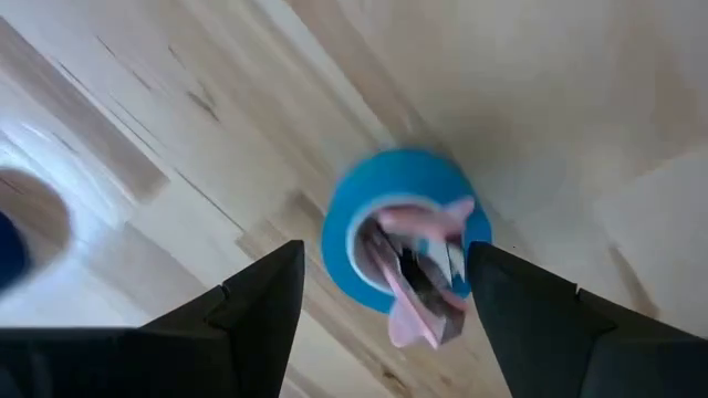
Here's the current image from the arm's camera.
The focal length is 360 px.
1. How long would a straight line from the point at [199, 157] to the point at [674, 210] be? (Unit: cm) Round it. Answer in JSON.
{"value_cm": 20}
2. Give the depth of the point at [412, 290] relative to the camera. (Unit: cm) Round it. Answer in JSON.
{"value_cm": 13}
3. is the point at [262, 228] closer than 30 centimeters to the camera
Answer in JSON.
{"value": true}
